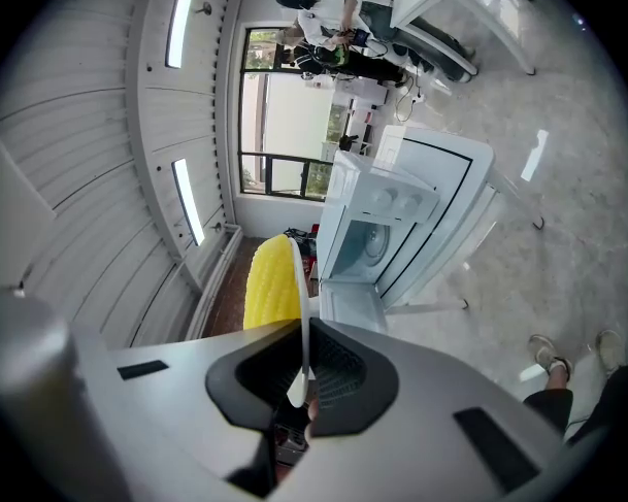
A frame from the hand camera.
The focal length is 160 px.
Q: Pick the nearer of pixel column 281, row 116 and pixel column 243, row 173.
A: pixel column 281, row 116
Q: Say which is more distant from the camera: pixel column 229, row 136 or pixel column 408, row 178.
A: pixel column 229, row 136
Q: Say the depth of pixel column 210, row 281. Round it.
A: 246 centimetres
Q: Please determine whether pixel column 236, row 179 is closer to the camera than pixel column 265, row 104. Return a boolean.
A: false
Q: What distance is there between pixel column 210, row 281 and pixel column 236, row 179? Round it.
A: 227 centimetres
